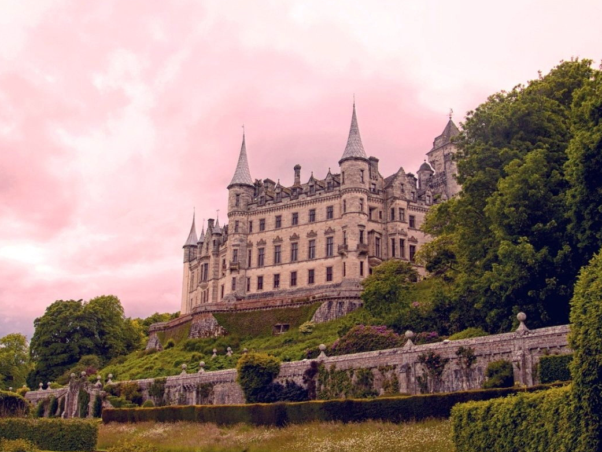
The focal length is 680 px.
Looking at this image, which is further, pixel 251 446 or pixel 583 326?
pixel 251 446

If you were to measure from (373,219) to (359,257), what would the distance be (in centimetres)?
539

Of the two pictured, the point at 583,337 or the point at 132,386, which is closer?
the point at 583,337

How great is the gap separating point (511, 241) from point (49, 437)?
21.4 meters

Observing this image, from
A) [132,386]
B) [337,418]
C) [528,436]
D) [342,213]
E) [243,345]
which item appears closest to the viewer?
[528,436]

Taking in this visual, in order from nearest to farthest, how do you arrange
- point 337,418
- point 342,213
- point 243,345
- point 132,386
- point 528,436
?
point 528,436 → point 337,418 → point 132,386 → point 243,345 → point 342,213

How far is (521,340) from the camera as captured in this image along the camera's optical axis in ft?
91.3

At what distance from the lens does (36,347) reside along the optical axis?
76.1m

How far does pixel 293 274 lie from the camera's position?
7796 centimetres

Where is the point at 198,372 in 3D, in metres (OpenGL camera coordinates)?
(-7.24, -10.26, -47.96)

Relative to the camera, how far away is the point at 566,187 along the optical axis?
95.7 feet

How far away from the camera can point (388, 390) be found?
109ft

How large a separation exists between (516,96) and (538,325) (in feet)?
38.1

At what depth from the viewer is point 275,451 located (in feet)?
100

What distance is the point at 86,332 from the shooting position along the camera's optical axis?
3025 inches

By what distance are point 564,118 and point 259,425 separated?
68.9 ft

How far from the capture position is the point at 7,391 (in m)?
33.1

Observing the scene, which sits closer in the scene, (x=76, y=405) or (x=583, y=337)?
(x=583, y=337)

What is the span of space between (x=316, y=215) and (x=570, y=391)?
64273 millimetres

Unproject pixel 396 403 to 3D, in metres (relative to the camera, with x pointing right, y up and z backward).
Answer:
(3.85, -7.08, -27.47)

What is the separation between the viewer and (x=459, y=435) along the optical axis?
65.5 ft

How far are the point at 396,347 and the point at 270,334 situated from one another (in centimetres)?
2929

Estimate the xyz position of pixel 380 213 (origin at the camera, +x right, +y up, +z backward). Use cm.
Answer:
(898, 141, -7685)
